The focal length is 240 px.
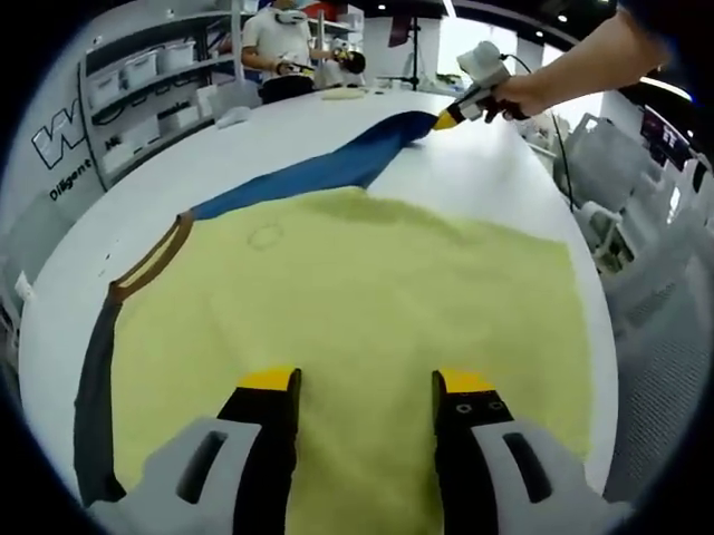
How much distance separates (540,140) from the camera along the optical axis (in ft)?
10.132

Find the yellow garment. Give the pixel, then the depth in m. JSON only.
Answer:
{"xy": [368, 323], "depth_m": 0.140}

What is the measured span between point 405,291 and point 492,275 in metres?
0.074

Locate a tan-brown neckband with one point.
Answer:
[150,261]

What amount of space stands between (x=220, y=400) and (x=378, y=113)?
0.724m

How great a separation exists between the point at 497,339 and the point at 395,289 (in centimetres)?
7.7

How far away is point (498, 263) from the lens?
17.5cm

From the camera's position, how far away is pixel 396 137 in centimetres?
34.9

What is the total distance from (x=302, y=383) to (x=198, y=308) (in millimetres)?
98

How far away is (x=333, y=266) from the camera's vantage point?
0.562 ft

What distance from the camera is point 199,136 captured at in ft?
1.947

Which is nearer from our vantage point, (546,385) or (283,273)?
(546,385)

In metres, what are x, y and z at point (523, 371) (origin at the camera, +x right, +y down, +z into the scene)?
(0.102, 0.065, 0.112)

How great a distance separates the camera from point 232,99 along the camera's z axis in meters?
1.445

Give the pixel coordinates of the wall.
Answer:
[49,146]

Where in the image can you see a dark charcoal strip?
(95, 401)

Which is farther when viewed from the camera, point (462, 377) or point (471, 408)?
point (462, 377)

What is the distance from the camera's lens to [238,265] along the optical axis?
0.559 ft

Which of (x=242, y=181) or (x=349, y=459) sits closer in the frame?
(x=349, y=459)

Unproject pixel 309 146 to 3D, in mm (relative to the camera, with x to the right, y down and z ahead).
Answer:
(-89, -207, 362)

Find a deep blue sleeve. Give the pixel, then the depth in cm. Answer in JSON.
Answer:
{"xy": [324, 169], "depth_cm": 28.4}

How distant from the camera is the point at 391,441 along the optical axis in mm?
93
